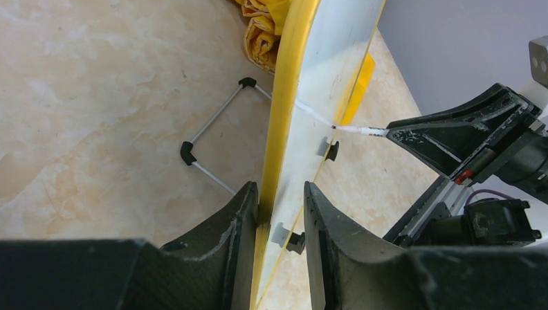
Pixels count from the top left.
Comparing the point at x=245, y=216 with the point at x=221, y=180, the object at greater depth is the point at x=221, y=180.
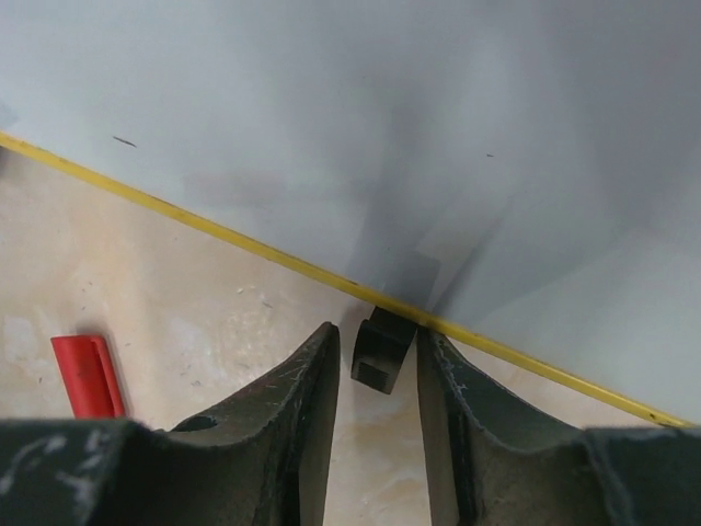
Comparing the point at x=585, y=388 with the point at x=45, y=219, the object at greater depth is the point at x=45, y=219.
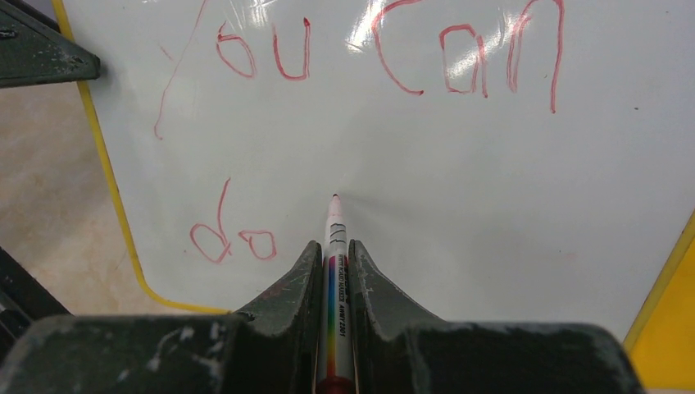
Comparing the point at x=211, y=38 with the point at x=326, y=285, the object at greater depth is the point at x=211, y=38.
